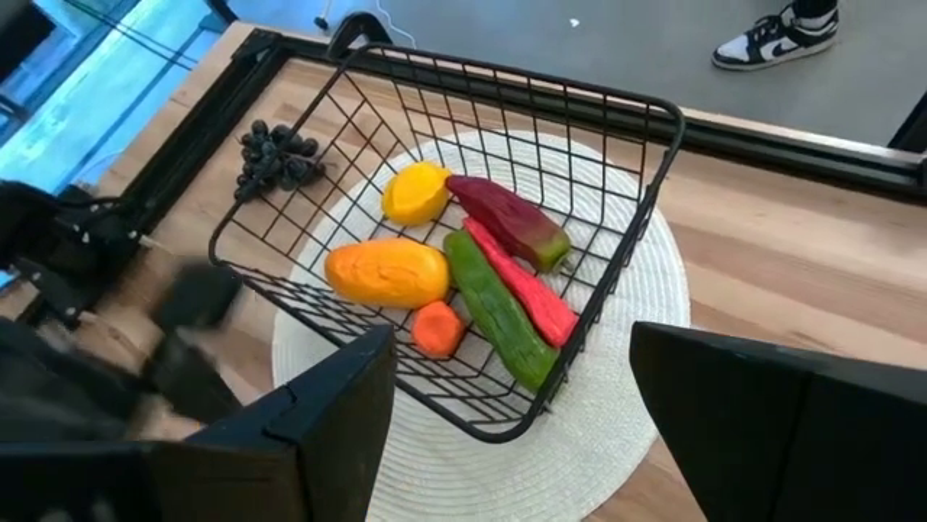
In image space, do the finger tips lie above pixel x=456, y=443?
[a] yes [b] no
a
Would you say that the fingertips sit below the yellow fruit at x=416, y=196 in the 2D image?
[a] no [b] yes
b
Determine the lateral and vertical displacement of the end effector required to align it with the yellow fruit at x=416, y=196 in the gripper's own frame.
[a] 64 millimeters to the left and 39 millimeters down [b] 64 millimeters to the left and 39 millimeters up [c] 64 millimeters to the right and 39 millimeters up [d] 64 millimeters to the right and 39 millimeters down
a
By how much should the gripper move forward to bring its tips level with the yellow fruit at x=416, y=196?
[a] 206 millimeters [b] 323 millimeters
b
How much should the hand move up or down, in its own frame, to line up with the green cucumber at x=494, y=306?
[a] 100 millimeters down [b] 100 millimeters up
a
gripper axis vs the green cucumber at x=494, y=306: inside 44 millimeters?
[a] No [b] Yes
a
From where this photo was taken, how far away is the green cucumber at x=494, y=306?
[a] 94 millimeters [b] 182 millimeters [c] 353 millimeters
c
